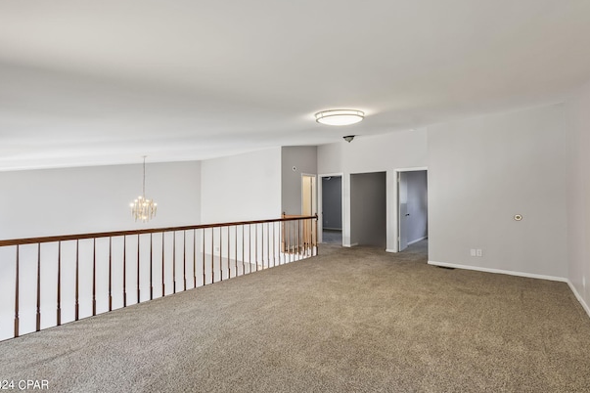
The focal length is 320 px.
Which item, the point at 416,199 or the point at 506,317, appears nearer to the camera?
the point at 506,317

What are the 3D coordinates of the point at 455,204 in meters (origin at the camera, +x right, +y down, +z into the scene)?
(2.76, 0.14, 5.56)

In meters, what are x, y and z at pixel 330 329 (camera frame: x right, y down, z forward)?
(0.33, 1.26, 3.04)

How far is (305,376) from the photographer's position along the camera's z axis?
7.40ft

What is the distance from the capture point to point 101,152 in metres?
6.14

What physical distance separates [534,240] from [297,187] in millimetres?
4762

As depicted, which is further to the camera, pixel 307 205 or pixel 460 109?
pixel 307 205

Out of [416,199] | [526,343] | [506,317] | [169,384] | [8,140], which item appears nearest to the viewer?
[169,384]

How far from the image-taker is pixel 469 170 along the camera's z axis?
5401mm

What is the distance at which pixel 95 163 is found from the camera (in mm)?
7959

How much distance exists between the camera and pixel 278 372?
2.31 metres

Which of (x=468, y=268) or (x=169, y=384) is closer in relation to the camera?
(x=169, y=384)

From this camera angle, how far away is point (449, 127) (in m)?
5.61

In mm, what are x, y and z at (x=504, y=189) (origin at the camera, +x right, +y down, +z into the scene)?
(3276, -115, 5071)

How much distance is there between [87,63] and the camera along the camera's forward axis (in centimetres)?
242

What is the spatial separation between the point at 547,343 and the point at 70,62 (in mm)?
4453

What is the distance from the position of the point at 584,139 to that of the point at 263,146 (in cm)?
557

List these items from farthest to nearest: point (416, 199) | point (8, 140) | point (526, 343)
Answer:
point (416, 199) → point (8, 140) → point (526, 343)

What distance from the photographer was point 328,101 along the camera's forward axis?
12.4 feet

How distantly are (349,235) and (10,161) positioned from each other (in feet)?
24.0

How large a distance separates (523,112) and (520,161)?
0.73 metres

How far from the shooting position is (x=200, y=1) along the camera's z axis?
1.76 metres

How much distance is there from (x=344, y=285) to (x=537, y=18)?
3524 millimetres
